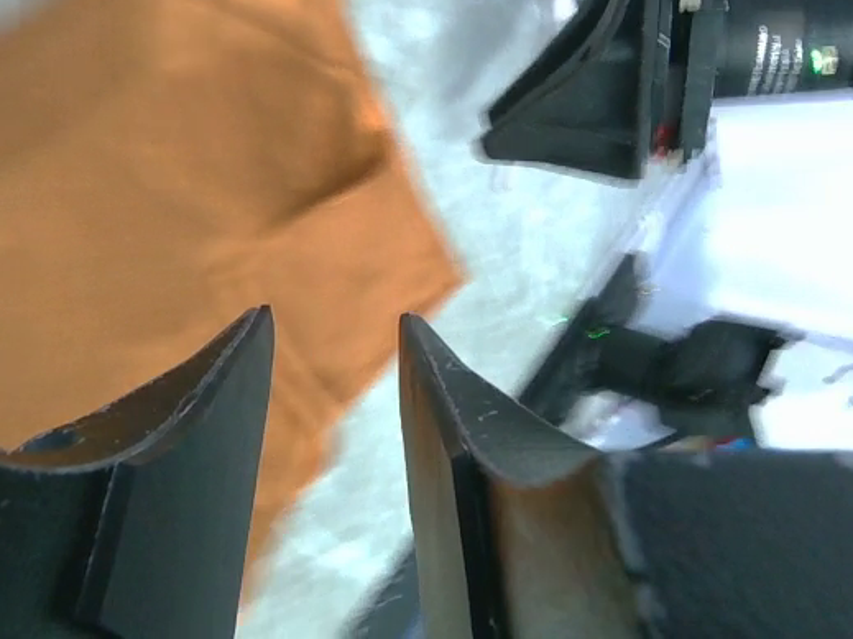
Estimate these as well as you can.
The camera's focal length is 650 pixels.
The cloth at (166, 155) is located thirteen centimetres from the end effector's fingertips.
